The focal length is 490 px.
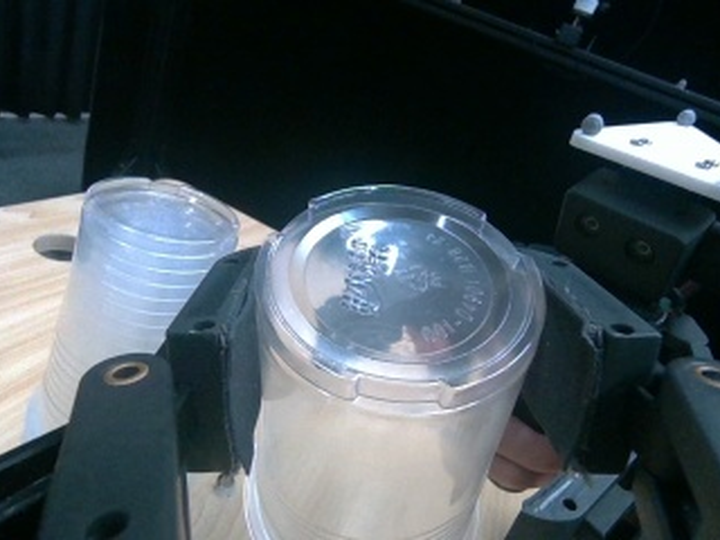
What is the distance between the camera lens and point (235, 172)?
1.30 metres

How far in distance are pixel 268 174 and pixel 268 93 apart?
19.8cm

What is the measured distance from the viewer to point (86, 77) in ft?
7.95

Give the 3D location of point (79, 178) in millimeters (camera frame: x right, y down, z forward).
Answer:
(-1109, -361, 1889)

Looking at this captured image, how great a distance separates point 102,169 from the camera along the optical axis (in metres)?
1.49

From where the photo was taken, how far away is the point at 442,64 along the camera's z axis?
3.435 feet

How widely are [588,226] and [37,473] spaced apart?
18.5cm

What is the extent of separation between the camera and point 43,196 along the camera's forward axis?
1.68 m

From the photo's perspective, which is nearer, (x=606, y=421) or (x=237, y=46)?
(x=606, y=421)

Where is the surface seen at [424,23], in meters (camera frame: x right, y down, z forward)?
(0.136, -0.526, 1.044)

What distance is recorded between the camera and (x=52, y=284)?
389 mm

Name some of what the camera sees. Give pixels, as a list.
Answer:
- upturned clear cup (390, 372)

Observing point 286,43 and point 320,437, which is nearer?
point 320,437

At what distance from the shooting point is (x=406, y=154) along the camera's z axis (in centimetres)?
111.0

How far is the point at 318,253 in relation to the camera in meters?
0.09

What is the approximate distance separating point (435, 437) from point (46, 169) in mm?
2210

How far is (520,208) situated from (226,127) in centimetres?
77.2

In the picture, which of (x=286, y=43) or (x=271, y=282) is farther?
(x=286, y=43)
